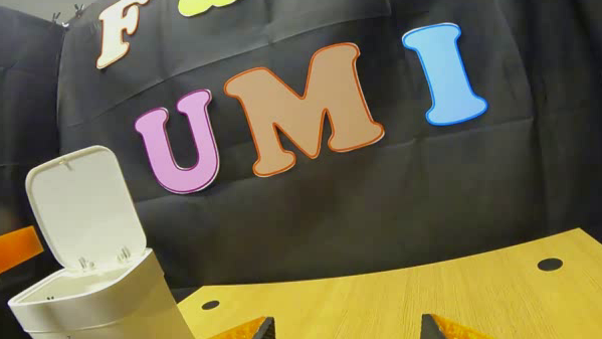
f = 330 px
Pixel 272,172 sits 849 millimetres from the camera.
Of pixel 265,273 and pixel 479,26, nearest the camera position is pixel 479,26.
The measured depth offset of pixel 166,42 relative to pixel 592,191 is 275 millimetres.
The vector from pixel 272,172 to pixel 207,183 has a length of 198 millimetres.
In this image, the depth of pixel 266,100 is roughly 834 millimetres.
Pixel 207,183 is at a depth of 899 millimetres.
